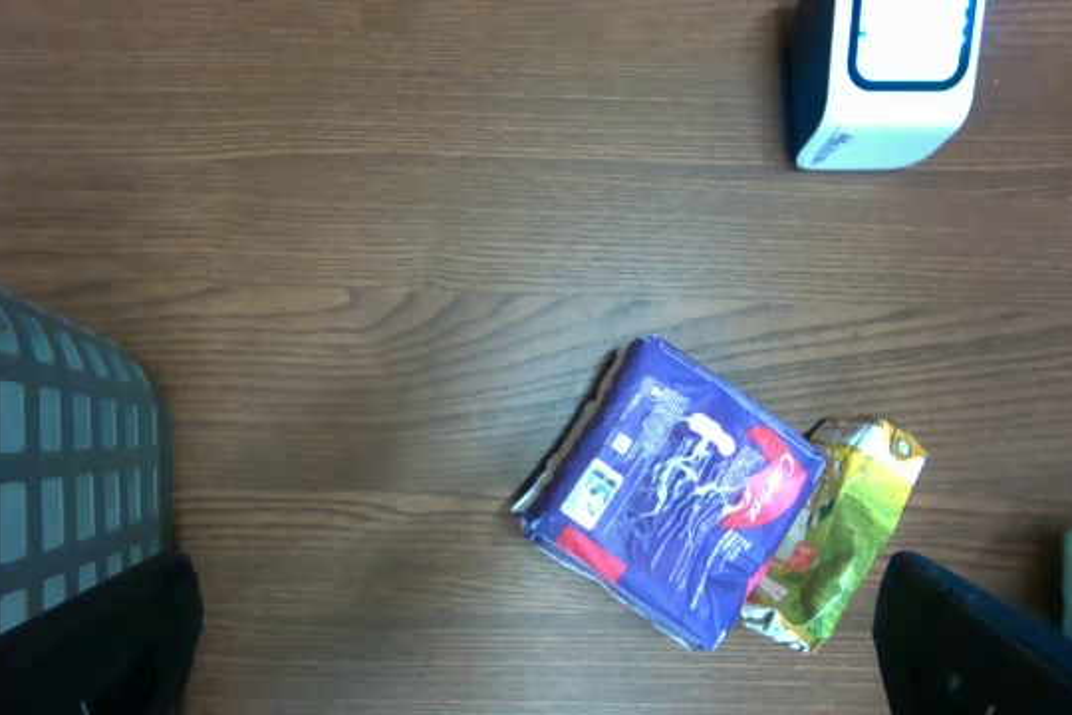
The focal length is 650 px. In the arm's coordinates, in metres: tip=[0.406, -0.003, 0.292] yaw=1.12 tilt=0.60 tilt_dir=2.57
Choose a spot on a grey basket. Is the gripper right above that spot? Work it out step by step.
Grey basket: pixel (28, 410)
Going straight down, the gripper lands at: (486, 482)
Offset right in the image ≈ -0.170 m
Offset up in the image ≈ 0.033 m
Image right, in the arm's axes = (cos(yaw), sin(yaw)) = (cos(1.12), sin(1.12)) = (0.436, 0.900)
Image up, in the arm's axes = (-sin(yaw), cos(yaw)) = (-0.900, 0.436)
Move = offset right × image right + offset up × image up = -0.170 × (0.436, 0.900) + 0.033 × (-0.900, 0.436) = (-0.104, -0.139) m
Target = tip + move = (0.406, -0.003) + (-0.104, -0.139) = (0.302, -0.142) m
Distance to move = √((-0.104)² + (-0.139)²) = 0.174 m
Lined up (within 0.02 m)? 0.174 ≥ 0.02, so no
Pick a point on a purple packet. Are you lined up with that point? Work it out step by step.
Purple packet: pixel (668, 495)
Going straight down, the gripper lands at: (486, 482)
Offset right in the image ≈ 0.095 m
Offset up in the image ≈ -0.003 m
Image right, in the arm's axes = (cos(yaw), sin(yaw)) = (cos(1.12), sin(1.12)) = (0.436, 0.900)
Image up, in the arm's axes = (-sin(yaw), cos(yaw)) = (-0.900, 0.436)
Move = offset right × image right + offset up × image up = 0.095 × (0.436, 0.900) + (-0.003) × (-0.900, 0.436) = (0.044, 0.084) m
Target = tip + move = (0.406, -0.003) + (0.044, 0.084) = (0.450, 0.081) m
Distance to move = √(0.044² + 0.084²) = 0.095 m
Lined up (within 0.02 m)? 0.095 ≥ 0.02, so no
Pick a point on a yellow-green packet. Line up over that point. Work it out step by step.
Yellow-green packet: pixel (848, 517)
Going straight down, the gripper lands at: (486, 482)
Offset right in the image ≈ 0.198 m
Offset up in the image ≈ -0.015 m
Image right, in the arm's axes = (cos(yaw), sin(yaw)) = (cos(1.12), sin(1.12)) = (0.436, 0.900)
Image up, in the arm's axes = (-sin(yaw), cos(yaw)) = (-0.900, 0.436)
Move = offset right × image right + offset up × image up = 0.198 × (0.436, 0.900) + (-0.015) × (-0.900, 0.436) = (0.100, 0.172) m
Target = tip + move = (0.406, -0.003) + (0.100, 0.172) = (0.506, 0.169) m
Distance to move = √(0.100² + 0.172²) = 0.199 m
Lined up already (within 0.02 m)? 0.199 ≥ 0.02, so no
